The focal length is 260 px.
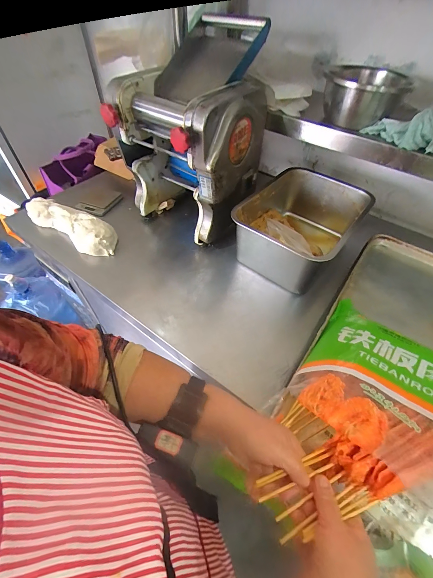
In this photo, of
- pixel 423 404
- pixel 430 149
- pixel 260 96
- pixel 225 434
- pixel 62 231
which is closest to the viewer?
pixel 225 434

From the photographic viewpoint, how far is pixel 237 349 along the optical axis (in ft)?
1.89

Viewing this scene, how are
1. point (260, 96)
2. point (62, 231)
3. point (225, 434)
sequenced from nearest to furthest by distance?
1. point (225, 434)
2. point (260, 96)
3. point (62, 231)

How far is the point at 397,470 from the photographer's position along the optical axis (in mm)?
293

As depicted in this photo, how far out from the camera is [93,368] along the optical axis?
0.29 metres

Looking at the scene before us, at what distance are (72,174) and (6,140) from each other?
1.221ft

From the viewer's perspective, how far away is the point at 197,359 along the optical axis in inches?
22.18

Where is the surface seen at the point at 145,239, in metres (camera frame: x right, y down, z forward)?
(-0.218, -0.152, 0.800)

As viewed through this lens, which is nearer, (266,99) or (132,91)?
(132,91)

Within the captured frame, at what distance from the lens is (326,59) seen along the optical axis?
78.9cm

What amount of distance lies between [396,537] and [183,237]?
735mm

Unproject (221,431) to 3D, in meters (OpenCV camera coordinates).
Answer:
(0.006, 0.167, 0.304)

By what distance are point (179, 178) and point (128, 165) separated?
15.0cm

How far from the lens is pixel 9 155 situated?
3.703 feet

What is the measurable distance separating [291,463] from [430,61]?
99.2 cm

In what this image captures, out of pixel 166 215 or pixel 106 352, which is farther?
pixel 166 215

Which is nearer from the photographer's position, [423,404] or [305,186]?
[423,404]

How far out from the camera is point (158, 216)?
34.12 inches

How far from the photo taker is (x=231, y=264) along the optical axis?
28.91 inches

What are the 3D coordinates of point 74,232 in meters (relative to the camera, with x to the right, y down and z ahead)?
(-0.393, -0.156, 0.721)

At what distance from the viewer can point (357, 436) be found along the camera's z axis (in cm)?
29.3

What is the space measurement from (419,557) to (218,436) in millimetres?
242

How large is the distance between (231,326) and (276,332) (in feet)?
0.35
